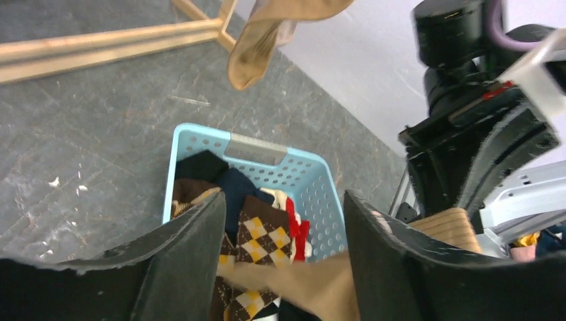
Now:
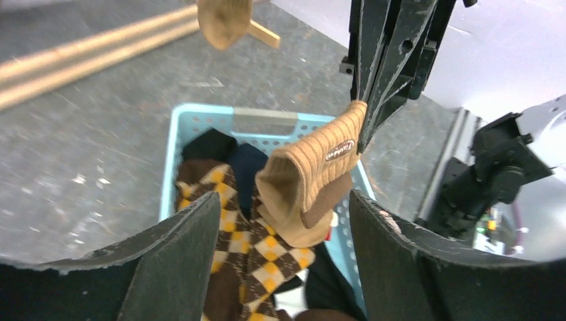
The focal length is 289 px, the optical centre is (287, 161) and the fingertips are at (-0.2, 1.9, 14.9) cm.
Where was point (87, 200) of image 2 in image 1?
[62, 206]
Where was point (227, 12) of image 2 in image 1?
[249, 56]
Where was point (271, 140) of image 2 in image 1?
[258, 168]
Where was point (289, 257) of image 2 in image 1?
[269, 285]
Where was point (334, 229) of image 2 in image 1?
[307, 259]
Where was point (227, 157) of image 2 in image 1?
[218, 180]
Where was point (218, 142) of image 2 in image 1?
[212, 165]
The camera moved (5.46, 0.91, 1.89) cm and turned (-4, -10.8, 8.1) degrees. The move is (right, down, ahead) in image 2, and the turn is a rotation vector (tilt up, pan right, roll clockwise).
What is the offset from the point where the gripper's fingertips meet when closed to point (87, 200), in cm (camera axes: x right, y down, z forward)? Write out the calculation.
Match in image 1: (62, 206)
Lens distortion: small
Without the rotation = (62, 206) rotated by (4, 10.8, -8.1) degrees = (147, 206)
Disparity in x = 147 - 87 = 60 px
Pixels from centre = 147 - 287 = -140 px
Depth = (focal length * move right - pixels from centre * move ahead) / disparity = (289 * 5.46 - (-140) * 1.89) / 60 = (1577.94 - (-264.6)) / 60 = 1842.54 / 60 = 30.7 cm
Right of the camera: about -21.5 cm
Down from the camera: about 4.2 cm
Offset = (right, down, depth) - fingertips = (-21.5, 4.2, 30.7) - (-0.2, 1.9, 14.9) = (-21.3, 2.3, 15.8) cm
Between the fingers? no
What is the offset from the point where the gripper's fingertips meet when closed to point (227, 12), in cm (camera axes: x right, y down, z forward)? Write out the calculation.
Match in image 1: (249, 56)
Lens distortion: small
Without the rotation = (249, 56) rotated by (4, 10.8, -8.1) degrees = (287, 37)
Disparity in x = 287 - 227 = 60 px
Pixels from centre = 287 - 287 = 0 px
Depth = (focal length * move right - pixels from centre * move ahead) / disparity = (289 * 5.46 - 0 * 1.89) / 60 = (1577.94 - 0) / 60 = 1577.94 / 60 = 26.3 cm
Right of the camera = (x - centre x) * depth / focal length = (227 - 287) * 26.3 / 289 = -5.5 cm
Down from the camera = (y - centre y) * depth / focal length = (12 - 161) * 26.3 / 289 = -13.6 cm
Offset = (right, down, depth) - fingertips = (-5.5, -13.6, 26.3) - (-0.2, 1.9, 14.9) = (-5.3, -15.5, 11.4) cm
Between the fingers? no
